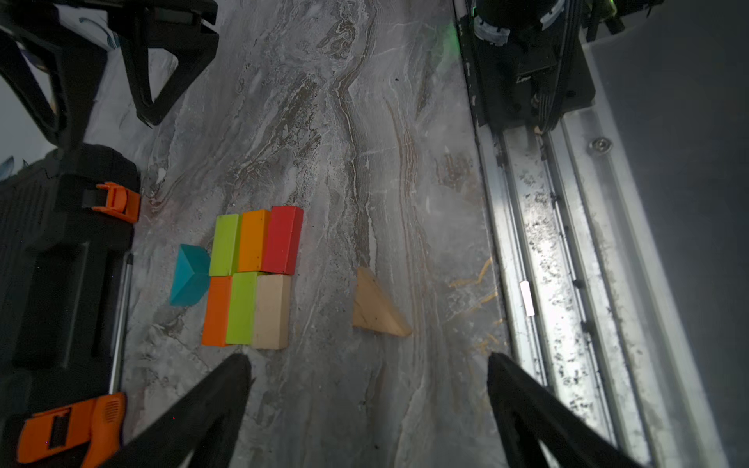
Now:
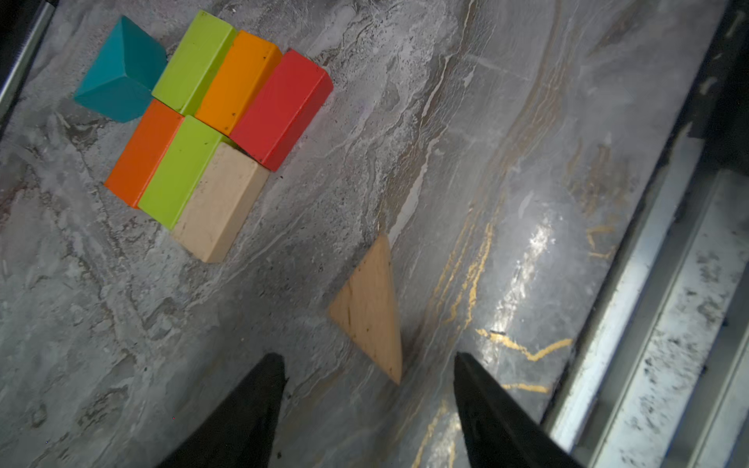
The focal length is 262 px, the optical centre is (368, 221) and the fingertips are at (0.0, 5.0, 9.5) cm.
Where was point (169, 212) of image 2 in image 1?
[245, 334]
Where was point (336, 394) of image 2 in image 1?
[389, 381]
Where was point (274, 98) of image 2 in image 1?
[275, 236]
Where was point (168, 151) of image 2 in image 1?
[231, 300]
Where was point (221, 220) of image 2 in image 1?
[276, 319]
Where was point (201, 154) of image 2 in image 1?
[249, 290]
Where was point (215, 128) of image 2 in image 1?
[251, 271]
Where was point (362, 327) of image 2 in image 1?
[373, 319]
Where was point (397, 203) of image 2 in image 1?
[365, 247]
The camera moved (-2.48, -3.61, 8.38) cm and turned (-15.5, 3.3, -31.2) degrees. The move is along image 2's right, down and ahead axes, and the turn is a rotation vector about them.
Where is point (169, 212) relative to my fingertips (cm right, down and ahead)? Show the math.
Same point in image 1: (245, 334)
Lens distortion: small, but non-square pixels can throw off triangulation
Depth ≈ 14.9 cm
Right of the camera = (x − centre x) × depth / focal length = (169 − 368) × 14.9 / 262 = -11.3 cm
Down from the camera = (y − centre y) × depth / focal length = (212 − 221) × 14.9 / 262 = -0.5 cm
From the fingertips = (right, down, depth) − fingertips = (-11.3, -0.5, 14.9) − (0.0, 5.0, 9.5) = (-11.3, -5.5, 5.4) cm
Between the fingers? no
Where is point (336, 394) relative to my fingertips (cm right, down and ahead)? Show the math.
Same point in image 1: (389, 381)
Lens distortion: small
With the camera's turn undone = (389, 381) rotated by (15.5, -3.3, 31.2) degrees = (314, 285)
Disparity in y = 285 − 394 = -109 px
Pixels from centre = 285 − 221 = 64 px
Depth = (focal length × move down − pixels from centre × move ahead) / disparity = (262 × (-3.61) − 64 × 8.38) / (-109) = (-945.82 − 536.32) / (-109) = -1482.14 / (-109) = 13.6 cm
Right of the camera ≈ -1.7 cm
Down from the camera ≈ 8.5 cm
From the fingertips = (right, down, depth) − fingertips = (-1.7, 8.5, 13.6) − (0.0, 5.0, 9.5) = (-1.7, 3.5, 4.1) cm
Between the fingers? no
